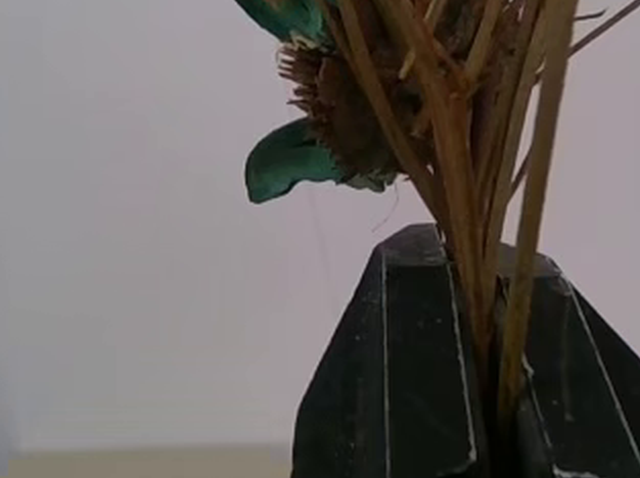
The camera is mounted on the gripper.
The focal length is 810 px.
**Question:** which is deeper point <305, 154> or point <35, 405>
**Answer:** point <35, 405>

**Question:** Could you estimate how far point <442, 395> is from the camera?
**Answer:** around 6.3 centimeters

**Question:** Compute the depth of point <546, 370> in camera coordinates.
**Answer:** around 6.6 centimeters

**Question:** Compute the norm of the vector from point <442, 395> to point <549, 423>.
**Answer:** around 0.9 centimeters

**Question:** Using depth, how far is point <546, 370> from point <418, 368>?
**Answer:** around 1.1 centimeters

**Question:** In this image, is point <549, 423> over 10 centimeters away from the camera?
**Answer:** no

